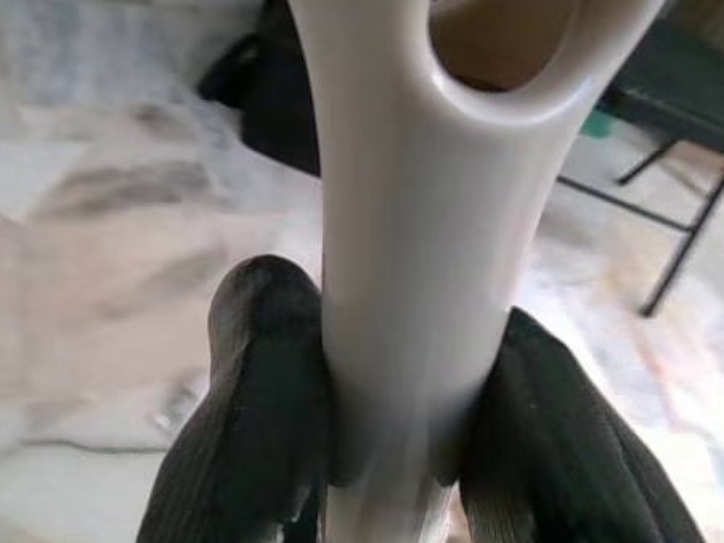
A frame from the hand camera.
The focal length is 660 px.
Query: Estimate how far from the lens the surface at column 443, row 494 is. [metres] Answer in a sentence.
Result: The camera sees the surface at column 443, row 494 at a depth of 0.089 m.
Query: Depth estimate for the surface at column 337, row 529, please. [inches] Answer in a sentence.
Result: From the lens, the surface at column 337, row 529 is about 3.7 in away.
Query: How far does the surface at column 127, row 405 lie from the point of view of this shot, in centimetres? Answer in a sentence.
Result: Seen from the camera, the surface at column 127, row 405 lies at a depth of 81.0 cm.
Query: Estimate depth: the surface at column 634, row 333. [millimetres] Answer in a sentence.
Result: The surface at column 634, row 333 is at a depth of 1217 mm.
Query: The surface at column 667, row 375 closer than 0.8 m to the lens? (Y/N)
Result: N
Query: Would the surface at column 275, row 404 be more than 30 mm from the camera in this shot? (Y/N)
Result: Y
